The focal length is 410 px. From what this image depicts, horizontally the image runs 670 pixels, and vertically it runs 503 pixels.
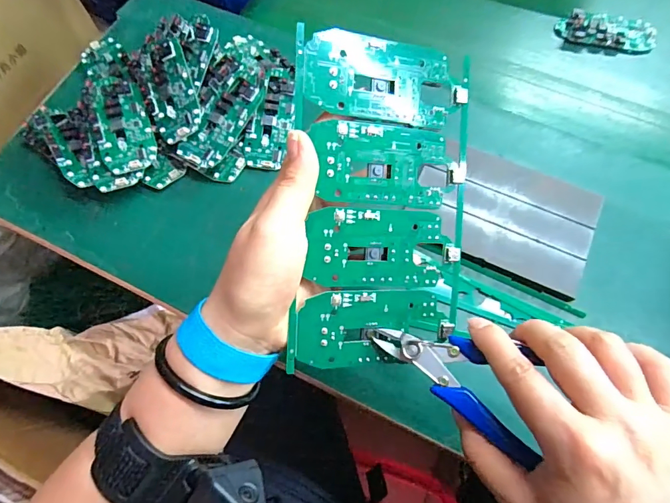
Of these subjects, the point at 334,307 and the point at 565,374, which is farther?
the point at 334,307

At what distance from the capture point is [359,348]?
0.243 m

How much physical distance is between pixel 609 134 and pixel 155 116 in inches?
16.48

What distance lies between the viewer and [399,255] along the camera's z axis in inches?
9.65

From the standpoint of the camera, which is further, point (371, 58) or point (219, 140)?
point (219, 140)

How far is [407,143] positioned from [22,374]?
545mm

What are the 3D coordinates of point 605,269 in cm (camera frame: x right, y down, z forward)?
(21.9, 1.4, 33.0)

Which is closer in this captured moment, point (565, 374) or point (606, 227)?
point (565, 374)

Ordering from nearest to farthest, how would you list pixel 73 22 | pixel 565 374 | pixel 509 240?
pixel 565 374 → pixel 509 240 → pixel 73 22

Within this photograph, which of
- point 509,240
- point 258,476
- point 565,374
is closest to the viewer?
point 565,374

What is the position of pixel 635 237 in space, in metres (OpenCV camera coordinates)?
(0.250, -0.012, 0.339)

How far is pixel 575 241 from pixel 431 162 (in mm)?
168

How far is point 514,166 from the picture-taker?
14.08 inches

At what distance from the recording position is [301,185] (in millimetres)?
205

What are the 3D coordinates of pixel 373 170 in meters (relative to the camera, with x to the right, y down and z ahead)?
(0.023, -0.047, 0.237)

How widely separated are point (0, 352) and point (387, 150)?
531mm

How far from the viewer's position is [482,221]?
0.340 m

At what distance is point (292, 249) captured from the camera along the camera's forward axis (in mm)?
205

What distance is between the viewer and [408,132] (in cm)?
24.1

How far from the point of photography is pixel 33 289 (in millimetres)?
672

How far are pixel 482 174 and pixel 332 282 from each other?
0.195 meters

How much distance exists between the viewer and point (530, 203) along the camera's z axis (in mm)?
344

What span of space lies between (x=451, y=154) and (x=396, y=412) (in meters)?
0.186
